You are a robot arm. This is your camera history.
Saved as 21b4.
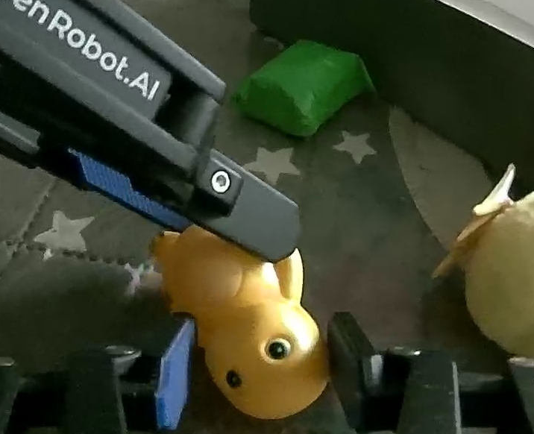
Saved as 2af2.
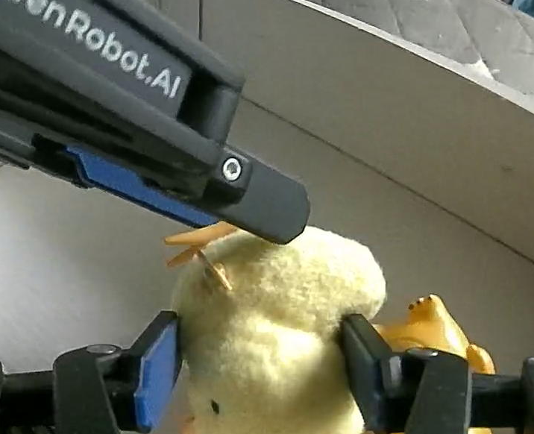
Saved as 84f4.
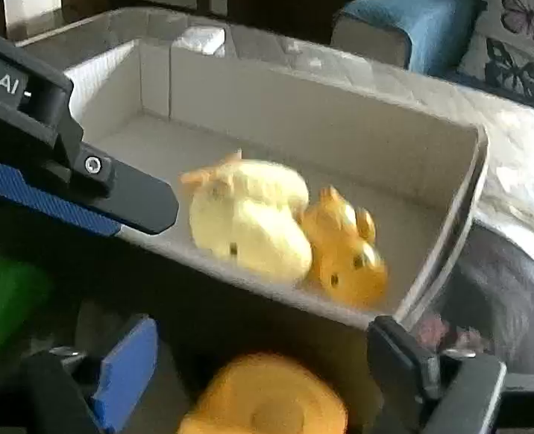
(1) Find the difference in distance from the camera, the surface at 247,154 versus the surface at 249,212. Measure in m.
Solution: 0.129 meters.
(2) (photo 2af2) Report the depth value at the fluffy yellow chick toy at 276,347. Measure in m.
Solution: 0.118 meters.
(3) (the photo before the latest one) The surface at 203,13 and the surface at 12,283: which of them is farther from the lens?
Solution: It would be the surface at 203,13.
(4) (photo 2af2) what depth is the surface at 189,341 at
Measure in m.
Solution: About 0.126 meters from the camera.
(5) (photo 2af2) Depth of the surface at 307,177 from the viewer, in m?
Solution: 0.237 meters.
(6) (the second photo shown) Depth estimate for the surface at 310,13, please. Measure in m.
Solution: Estimated at 0.209 meters.
